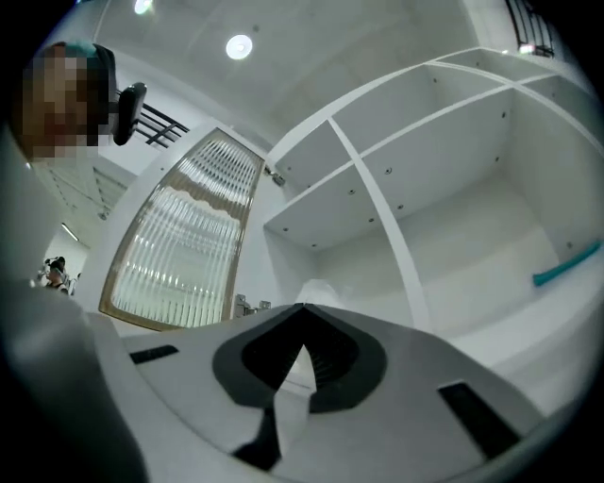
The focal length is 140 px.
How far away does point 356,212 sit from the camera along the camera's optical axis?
0.346 m

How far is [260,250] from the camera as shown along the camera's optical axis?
1.123 ft

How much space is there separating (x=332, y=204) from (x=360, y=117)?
14.46 inches

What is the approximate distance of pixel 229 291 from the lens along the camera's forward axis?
245 mm

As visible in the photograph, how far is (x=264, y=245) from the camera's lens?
1.184 feet

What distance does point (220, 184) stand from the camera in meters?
0.323

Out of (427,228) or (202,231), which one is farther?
(427,228)

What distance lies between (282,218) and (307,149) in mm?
336

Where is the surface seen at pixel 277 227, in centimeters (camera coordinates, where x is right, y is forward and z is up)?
(-7.2, 38.9, 2.8)

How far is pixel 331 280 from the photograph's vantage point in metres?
0.447

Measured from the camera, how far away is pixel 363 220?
37.3 centimetres

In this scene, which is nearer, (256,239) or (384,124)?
(256,239)

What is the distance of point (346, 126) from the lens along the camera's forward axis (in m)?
0.418

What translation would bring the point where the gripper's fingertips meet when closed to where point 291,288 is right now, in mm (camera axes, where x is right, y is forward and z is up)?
(-27, 265, -83)

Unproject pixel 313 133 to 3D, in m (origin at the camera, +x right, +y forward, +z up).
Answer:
(0.036, 0.450, 0.380)

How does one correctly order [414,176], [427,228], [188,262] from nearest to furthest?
1. [188,262]
2. [414,176]
3. [427,228]

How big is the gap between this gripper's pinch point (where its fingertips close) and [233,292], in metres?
0.199

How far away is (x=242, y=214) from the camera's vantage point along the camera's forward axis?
34.1 cm

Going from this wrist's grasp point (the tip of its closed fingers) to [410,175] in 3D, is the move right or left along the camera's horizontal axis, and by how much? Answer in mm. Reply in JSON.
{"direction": "right", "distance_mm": 228}

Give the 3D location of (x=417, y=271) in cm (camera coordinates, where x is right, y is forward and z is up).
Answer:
(27.8, 29.0, -8.1)

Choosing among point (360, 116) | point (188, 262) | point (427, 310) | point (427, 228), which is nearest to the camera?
point (427, 310)

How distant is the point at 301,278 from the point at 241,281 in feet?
0.638

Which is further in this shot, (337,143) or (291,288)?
(337,143)

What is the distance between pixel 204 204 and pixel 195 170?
99 mm

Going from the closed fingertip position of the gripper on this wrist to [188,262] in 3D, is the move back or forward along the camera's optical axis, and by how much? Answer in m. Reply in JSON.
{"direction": "forward", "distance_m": 0.102}

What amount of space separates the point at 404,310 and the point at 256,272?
0.363 meters

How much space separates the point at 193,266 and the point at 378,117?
675mm
